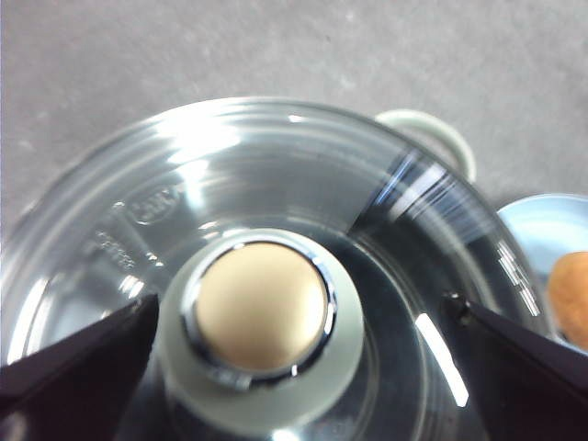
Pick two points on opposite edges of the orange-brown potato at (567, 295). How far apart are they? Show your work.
Physical span ~ 5.9 cm
Endpoints: (567, 254), (567, 337)
Span in the image = 337 - 254 = 83 px
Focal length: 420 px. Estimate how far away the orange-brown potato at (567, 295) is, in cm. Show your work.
Distance from the camera = focal length * physical span / span in the image = 420 * 5.9 / 83 = 29.9 cm
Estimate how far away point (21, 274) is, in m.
0.179
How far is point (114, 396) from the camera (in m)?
0.105
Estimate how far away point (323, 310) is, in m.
0.125
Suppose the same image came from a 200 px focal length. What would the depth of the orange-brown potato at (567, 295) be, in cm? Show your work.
Distance from the camera = focal length * physical span / span in the image = 200 * 5.9 / 83 = 14.2 cm
